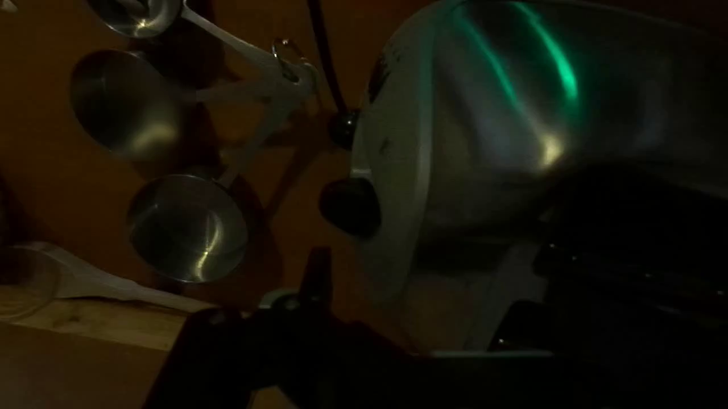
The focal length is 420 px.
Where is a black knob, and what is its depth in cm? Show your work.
Pixel: (347, 200)
Edges: (343, 179), (354, 235)
Span in the image = √((354 − 343)² + (235 − 179)²) = 57 px
Real span ≈ 2.2 cm
Distance from the camera = focal length × real span ÷ span in the image = 420 × 2.2 ÷ 57 = 16.2 cm
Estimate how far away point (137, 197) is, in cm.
29.7
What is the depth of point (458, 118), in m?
0.128
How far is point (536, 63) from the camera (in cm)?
12.5
